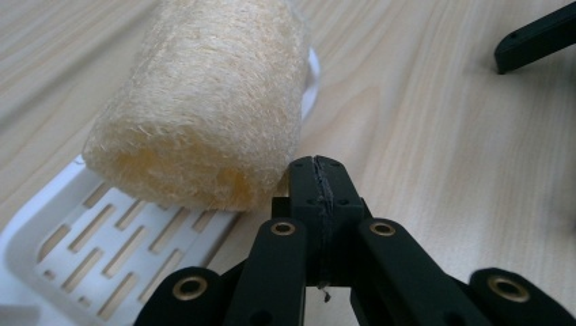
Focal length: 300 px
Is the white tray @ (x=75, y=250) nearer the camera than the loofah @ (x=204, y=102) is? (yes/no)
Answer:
no
